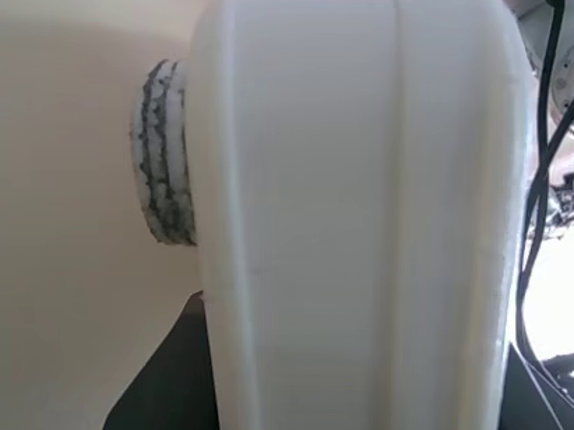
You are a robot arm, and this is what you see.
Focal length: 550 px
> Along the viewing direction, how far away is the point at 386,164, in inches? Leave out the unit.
2.1
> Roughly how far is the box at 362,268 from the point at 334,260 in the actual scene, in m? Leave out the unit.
0.003
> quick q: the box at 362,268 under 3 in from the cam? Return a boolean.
True
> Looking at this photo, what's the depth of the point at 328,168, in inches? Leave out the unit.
2.1
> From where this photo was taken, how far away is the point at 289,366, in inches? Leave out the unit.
2.1
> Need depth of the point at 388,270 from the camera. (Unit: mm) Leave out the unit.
53
